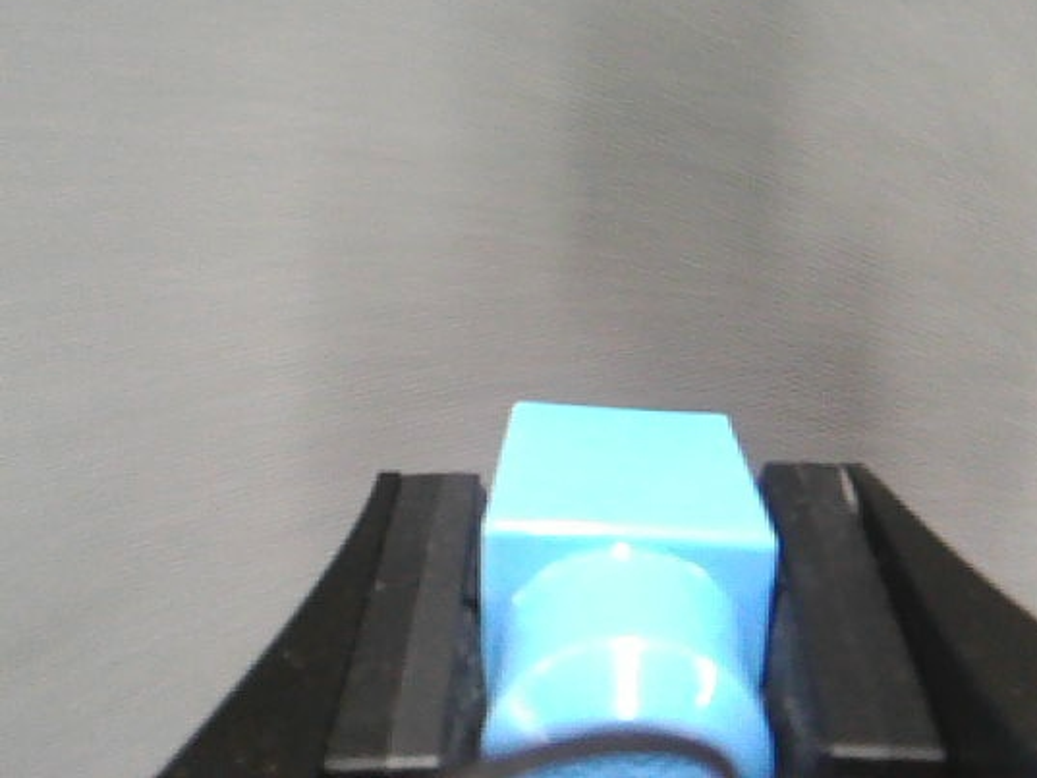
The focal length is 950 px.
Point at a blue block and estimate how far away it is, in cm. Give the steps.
Position in the image: (628, 545)
Edge pixels: (482, 587), (770, 593)
Size in pixels = √((770 − 482)² + (593 − 587)²) = 288 px
Real size ≈ 2.8 cm
Depth = focal length × real size ÷ size in pixels = 950 × 2.8 ÷ 288 = 9.2 cm
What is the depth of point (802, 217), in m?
0.24
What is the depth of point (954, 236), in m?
0.24
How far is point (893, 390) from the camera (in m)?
0.24
